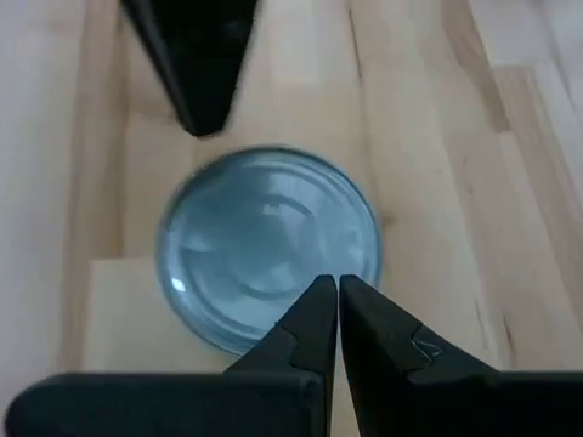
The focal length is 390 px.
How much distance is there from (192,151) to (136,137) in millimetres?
29

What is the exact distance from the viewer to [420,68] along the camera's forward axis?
23.3 cm

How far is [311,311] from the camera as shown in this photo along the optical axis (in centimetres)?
8.0

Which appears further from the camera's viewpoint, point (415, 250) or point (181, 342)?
point (415, 250)

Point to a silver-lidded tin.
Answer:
(270, 248)

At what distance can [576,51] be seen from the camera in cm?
25.0

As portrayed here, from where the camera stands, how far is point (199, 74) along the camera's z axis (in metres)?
0.121

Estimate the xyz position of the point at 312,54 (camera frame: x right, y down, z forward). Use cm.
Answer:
(1.3, -9.6, 22.9)

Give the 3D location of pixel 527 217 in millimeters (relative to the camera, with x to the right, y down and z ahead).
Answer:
(124, 0, 201)

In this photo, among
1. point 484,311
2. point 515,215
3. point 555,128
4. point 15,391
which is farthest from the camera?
point 555,128

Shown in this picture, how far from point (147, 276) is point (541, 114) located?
0.234 m

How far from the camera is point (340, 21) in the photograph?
24.1cm

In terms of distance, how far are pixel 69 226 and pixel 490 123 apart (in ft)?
0.741

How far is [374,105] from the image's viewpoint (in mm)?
220

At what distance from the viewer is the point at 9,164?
18.8 cm

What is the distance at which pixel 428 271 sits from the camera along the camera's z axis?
186 millimetres

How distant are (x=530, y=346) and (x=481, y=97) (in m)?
0.140

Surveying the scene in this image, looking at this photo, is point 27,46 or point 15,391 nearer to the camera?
point 15,391
